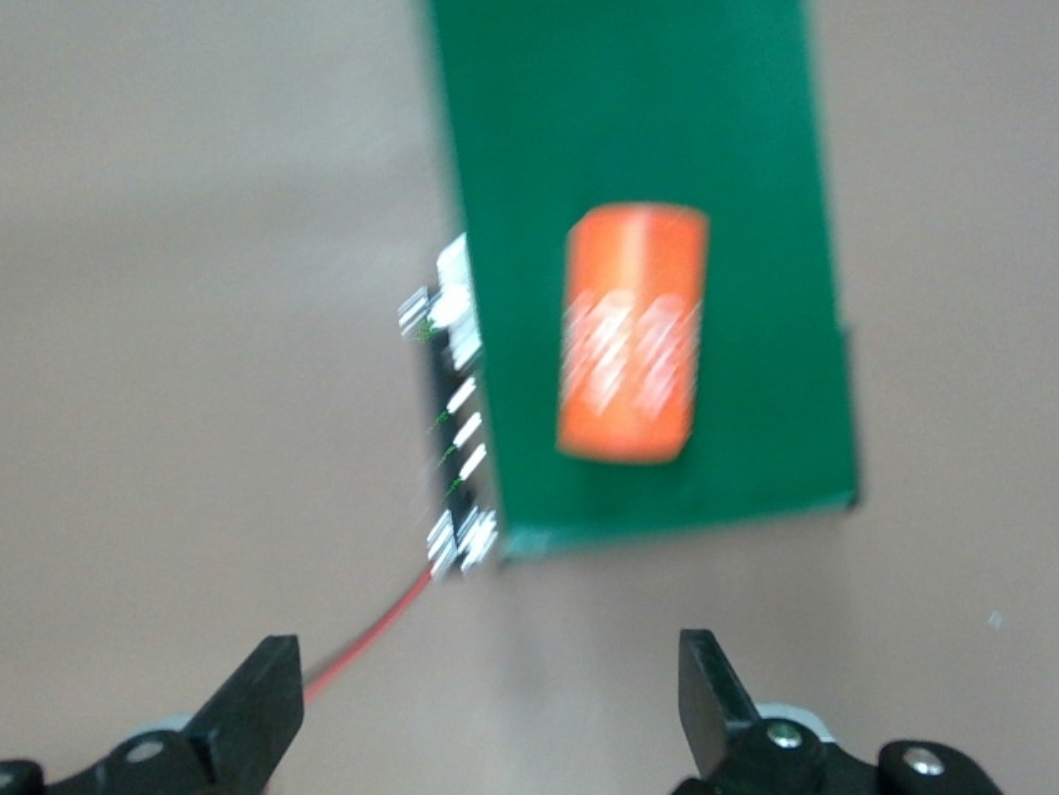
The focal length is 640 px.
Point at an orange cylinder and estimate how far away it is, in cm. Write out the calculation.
Pixel: (634, 255)
Opposite edges: (626, 461), (639, 204)
Size in the image = √((639 − 626)² + (461 − 204)²) = 257 px
Real size ≈ 9.6 cm
Depth = focal length × real size ÷ size in the image = 640 × 9.6 ÷ 257 = 23.9 cm
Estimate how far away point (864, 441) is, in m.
0.335
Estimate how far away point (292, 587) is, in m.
0.341
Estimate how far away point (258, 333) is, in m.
0.327
